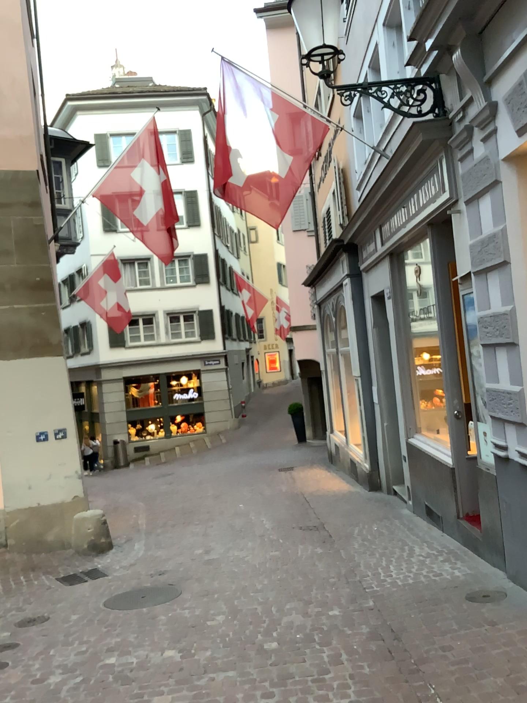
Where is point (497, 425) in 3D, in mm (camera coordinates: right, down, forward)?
(1763, 614, 4434)

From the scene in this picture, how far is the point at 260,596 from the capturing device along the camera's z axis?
15.5 ft

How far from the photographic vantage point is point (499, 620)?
3789 millimetres

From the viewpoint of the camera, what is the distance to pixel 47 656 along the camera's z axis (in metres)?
3.98

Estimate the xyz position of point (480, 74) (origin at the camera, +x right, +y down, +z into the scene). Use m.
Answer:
(1.48, -1.83, 4.00)

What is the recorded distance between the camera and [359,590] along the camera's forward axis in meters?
4.64

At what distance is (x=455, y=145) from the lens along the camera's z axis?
14.8ft

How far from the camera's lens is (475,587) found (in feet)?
14.4

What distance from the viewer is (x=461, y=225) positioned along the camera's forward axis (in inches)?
178

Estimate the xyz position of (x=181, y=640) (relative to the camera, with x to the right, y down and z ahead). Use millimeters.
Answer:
(-552, 2014, 4016)

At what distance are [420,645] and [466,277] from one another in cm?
257

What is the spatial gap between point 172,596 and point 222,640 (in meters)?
1.11

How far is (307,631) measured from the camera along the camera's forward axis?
3.95 meters

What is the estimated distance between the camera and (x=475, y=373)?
468 centimetres
